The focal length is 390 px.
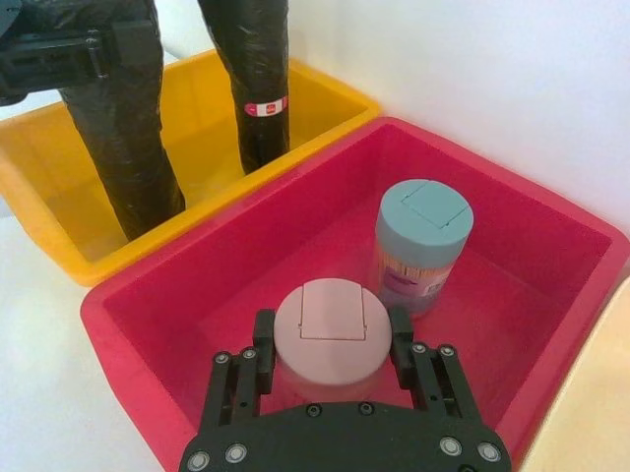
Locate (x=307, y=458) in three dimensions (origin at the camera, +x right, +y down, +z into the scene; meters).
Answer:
(-0.001, 0.052, 0.090)

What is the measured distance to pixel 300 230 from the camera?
274mm

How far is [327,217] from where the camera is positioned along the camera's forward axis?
29.1 centimetres

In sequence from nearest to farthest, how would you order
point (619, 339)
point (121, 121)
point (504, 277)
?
point (121, 121), point (619, 339), point (504, 277)

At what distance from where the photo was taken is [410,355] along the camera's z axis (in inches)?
5.65

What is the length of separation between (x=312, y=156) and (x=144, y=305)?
13.7 cm

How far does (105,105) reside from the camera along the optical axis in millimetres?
194

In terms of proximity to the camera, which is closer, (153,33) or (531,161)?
(153,33)

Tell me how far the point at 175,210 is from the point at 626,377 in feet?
0.990

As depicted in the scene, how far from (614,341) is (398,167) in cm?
17.6

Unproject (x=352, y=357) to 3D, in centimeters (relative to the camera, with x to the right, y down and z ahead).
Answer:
(1.5, 4.6, 14.8)

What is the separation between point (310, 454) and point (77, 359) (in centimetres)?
20.4

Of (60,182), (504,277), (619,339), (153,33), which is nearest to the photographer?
(153,33)

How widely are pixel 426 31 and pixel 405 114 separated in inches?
2.44

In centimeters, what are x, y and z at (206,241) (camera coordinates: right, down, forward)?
(-5.8, 0.3, 21.2)

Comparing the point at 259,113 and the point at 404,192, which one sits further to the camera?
the point at 259,113

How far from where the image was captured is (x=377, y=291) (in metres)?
0.242

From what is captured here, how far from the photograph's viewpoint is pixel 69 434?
211 mm

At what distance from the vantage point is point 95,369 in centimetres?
23.0

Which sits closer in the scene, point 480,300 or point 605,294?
point 605,294

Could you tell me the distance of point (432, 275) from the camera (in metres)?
0.208

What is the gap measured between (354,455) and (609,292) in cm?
17.2

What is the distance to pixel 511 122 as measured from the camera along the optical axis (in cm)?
24.6
